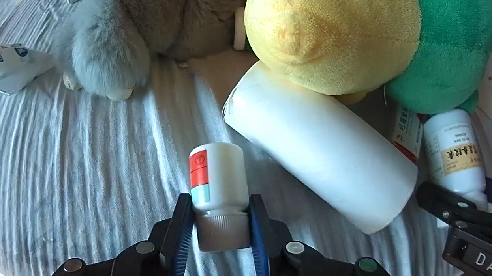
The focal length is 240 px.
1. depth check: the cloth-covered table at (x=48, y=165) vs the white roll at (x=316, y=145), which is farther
The cloth-covered table.
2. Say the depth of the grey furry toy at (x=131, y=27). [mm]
121 mm.
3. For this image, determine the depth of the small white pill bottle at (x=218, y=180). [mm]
106 mm.
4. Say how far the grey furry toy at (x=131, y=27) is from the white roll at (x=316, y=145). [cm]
11.6 cm.
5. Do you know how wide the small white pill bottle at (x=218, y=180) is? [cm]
2.6 cm.
